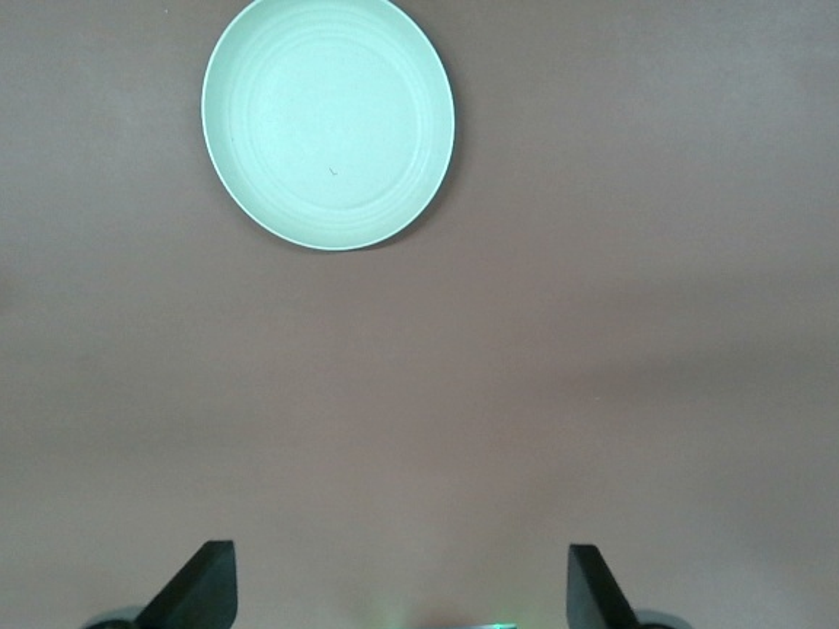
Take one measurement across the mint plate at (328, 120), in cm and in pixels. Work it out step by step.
True span: about 22.9 cm
Edges: (203, 125), (455, 125)
Span in pixels = 455 - 203 = 252 px
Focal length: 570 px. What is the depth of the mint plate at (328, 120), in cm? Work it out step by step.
Distance = focal length * true span / span in pixels = 570 * 22.9 / 252 = 51.8 cm
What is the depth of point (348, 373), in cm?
60.4
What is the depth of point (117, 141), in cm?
53.1
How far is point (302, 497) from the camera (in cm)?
65.0
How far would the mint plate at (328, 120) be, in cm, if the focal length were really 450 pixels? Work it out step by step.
Distance = focal length * true span / span in pixels = 450 * 22.9 / 252 = 40.9 cm
